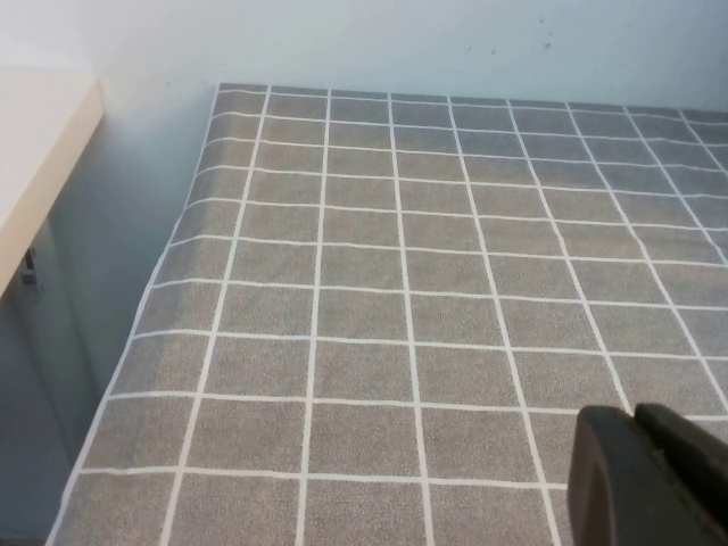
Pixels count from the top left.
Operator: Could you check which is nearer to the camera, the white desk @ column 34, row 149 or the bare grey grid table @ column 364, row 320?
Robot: Pretty sure it's the bare grey grid table.
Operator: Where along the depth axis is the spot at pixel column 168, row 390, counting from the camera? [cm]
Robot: Depth: 31.5 cm.
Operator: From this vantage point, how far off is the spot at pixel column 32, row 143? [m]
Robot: 0.483 m or so.
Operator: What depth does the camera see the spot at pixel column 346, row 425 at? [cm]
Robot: About 30.7 cm.
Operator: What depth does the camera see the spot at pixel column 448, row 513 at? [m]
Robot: 0.276 m from the camera.
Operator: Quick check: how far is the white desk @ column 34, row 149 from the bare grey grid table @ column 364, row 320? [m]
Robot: About 0.278 m.
